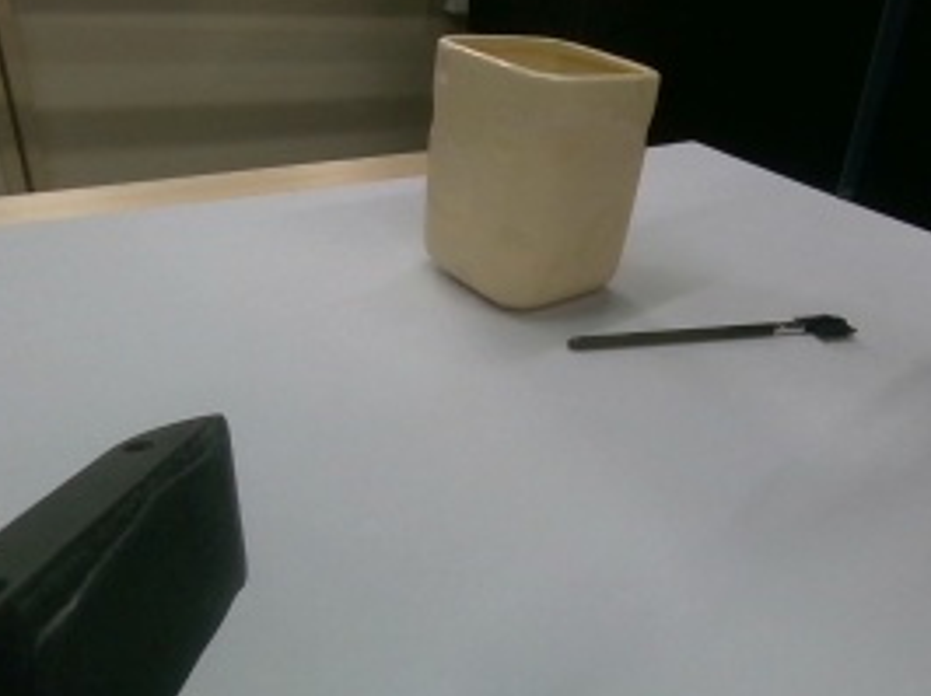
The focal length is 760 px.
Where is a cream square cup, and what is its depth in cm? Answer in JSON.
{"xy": [544, 103], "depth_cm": 30.8}
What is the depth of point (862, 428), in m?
0.32
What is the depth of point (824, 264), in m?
0.48
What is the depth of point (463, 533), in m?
0.24
